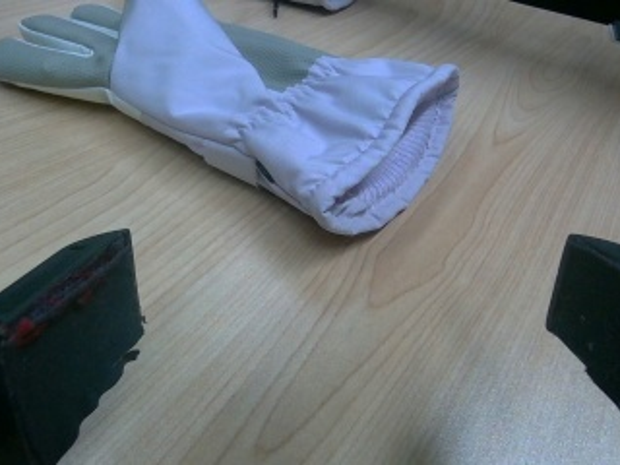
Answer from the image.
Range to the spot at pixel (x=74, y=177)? 0.183 meters
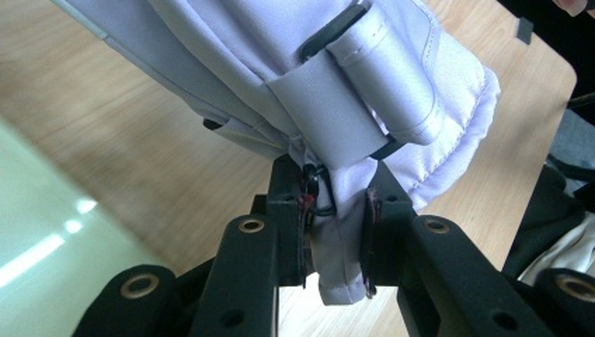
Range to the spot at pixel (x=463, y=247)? 0.063 meters
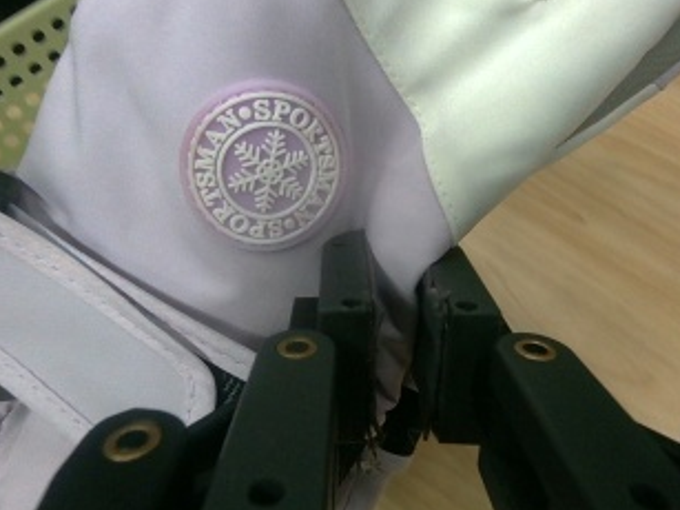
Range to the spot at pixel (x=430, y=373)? 0.083 meters
